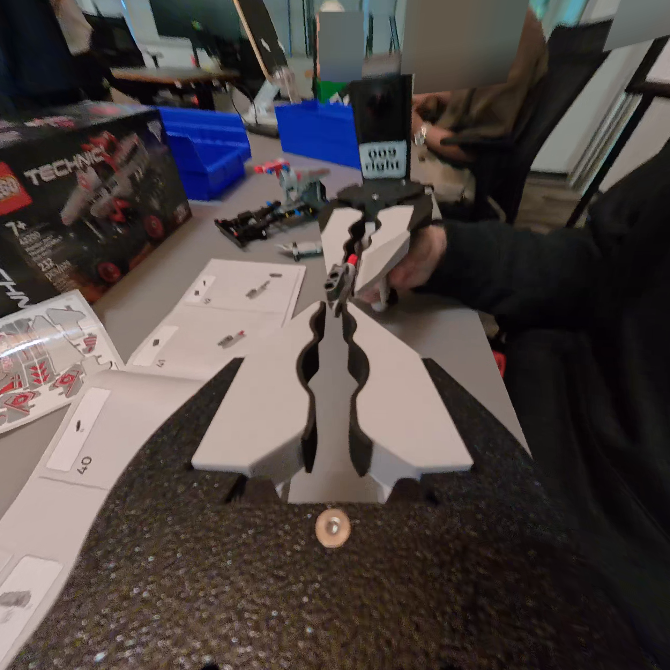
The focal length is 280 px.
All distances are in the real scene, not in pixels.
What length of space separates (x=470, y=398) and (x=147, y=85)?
4.125 meters

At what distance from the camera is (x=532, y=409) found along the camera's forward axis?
0.248m

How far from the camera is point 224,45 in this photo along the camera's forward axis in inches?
137.49

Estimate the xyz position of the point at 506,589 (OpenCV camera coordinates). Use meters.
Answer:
(0.026, 0.039, 0.043)

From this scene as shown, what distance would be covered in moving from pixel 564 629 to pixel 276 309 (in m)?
0.295

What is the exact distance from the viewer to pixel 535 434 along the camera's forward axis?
0.751 ft

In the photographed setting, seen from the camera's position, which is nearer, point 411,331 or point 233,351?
point 233,351

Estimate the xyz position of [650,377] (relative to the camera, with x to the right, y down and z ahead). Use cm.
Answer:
(22.5, 3.0, 20.1)

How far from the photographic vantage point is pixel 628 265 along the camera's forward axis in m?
0.250

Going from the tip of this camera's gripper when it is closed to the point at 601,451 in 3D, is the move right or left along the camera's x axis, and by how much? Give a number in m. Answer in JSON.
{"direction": "right", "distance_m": 0.195}

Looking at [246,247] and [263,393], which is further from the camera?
[246,247]

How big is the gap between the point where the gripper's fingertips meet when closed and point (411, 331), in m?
0.165

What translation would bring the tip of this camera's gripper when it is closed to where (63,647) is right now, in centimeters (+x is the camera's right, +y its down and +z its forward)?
(-3.9, 5.9, -11.3)

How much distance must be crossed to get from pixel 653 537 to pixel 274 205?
496 millimetres

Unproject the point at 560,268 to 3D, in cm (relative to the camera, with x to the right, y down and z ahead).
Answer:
(24.1, -7.1, 30.0)

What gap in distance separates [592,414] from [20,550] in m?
0.388

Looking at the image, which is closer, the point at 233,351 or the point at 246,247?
the point at 233,351

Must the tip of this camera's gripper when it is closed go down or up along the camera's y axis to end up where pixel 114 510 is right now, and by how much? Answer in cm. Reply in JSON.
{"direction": "down", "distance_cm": 4.9}

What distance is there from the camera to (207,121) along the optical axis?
588 millimetres

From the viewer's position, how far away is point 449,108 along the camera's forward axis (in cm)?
98.8

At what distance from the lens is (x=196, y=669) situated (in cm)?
3.6

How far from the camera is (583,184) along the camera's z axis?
2933mm

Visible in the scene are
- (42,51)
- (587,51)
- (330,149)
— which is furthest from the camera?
(42,51)

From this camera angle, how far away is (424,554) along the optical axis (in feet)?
0.153

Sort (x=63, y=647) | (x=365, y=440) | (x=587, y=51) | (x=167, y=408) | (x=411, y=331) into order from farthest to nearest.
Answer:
(x=587, y=51), (x=411, y=331), (x=167, y=408), (x=365, y=440), (x=63, y=647)

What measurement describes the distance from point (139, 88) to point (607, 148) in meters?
4.565

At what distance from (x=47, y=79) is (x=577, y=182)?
419.9 centimetres
